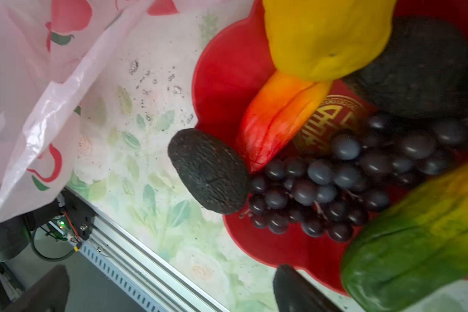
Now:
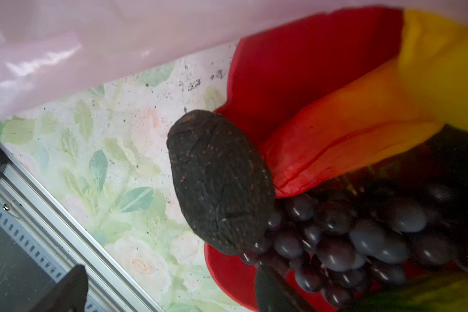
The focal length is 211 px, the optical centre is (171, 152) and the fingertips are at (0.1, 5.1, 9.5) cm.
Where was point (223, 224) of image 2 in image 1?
[207, 187]
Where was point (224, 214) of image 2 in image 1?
[206, 181]
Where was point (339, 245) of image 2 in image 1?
[301, 183]
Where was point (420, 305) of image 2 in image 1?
[396, 213]
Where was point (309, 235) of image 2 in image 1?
[287, 187]
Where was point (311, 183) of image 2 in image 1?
[272, 150]
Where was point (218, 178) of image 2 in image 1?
[194, 161]
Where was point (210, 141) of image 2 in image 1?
[183, 143]
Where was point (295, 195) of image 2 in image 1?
[268, 162]
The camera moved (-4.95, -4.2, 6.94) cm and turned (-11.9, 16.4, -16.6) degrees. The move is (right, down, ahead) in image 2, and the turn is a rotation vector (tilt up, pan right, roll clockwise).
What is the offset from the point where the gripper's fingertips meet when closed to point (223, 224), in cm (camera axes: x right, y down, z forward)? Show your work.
Same point in image 1: (207, 187)
Lens distortion: small
With the camera's turn undone = (207, 187) rotated by (11.9, -16.4, 16.6) degrees = (142, 143)
Shift in x = 142 − 223 = -81 px
Pixels from centre = 142 − 171 = -29 px
Depth = (focal length × move right − pixels from centre × move ahead) ÷ shift = (211 × (-4.95) − (-29) × 6.94) ÷ (-81) = (-1044.45 − (-201.26)) ÷ (-81) = -843.19 ÷ (-81) = 10.4 cm
Right of the camera ≈ 2.6 cm
Down from the camera ≈ 3.3 cm
From the fingertips = (right, down, depth) − fingertips = (2.6, 3.3, 10.4) − (0.1, 5.1, 9.5) = (2.5, -1.8, 0.9) cm
Would the fingertips close on that exact spot? no
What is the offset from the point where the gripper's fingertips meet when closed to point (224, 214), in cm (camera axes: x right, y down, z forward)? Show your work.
Same point in image 1: (206, 181)
Lens distortion: small
With the camera's turn undone = (206, 181) rotated by (11.9, -16.4, 16.6) degrees = (142, 137)
Shift in x = 142 − 224 = -82 px
Pixels from centre = 142 − 171 = -29 px
Depth = (focal length × move right − pixels from centre × move ahead) ÷ shift = (211 × (-4.95) − (-29) × 6.94) ÷ (-82) = (-1044.45 − (-201.26)) ÷ (-82) = -843.19 ÷ (-82) = 10.3 cm
Right of the camera ≈ 2.6 cm
Down from the camera ≈ 2.8 cm
From the fingertips = (right, down, depth) − fingertips = (2.6, 2.8, 10.3) − (0.1, 5.1, 9.5) = (2.5, -2.3, 0.8) cm
Would the fingertips close on that exact spot? no
